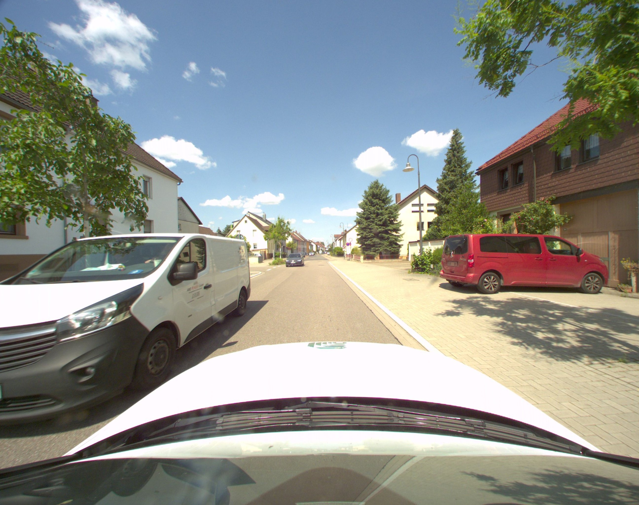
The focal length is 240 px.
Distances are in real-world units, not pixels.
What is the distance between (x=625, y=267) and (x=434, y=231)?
22.4 m

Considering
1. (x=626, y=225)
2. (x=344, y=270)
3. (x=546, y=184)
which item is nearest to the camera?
(x=626, y=225)

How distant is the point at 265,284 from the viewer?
38.8 ft

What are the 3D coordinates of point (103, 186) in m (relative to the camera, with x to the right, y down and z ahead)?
(-5.30, -1.54, 5.74)

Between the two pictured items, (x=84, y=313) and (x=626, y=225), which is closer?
(x=84, y=313)

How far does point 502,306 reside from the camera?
5.88m

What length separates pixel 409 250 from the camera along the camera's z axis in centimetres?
2961

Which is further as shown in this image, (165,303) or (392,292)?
(392,292)

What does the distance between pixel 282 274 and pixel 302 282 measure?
5.49 metres

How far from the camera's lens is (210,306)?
4.19 meters

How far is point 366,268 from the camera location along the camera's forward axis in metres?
20.3

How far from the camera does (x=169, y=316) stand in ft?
10.2

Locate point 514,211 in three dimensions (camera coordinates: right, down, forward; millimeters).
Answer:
(9932, -2055, 12450)

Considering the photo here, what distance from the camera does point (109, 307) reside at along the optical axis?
2704mm

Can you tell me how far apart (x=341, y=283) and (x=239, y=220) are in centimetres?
4736

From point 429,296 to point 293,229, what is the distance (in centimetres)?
2948

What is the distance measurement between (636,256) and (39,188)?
1627 cm

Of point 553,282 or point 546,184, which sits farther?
point 546,184

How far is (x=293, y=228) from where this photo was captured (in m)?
35.5

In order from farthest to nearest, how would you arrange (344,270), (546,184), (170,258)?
1. (344,270)
2. (546,184)
3. (170,258)

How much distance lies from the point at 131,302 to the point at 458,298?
7.46 metres

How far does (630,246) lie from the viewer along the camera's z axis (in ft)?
25.9

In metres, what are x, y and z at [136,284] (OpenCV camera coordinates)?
(-2.34, 0.41, 2.98)
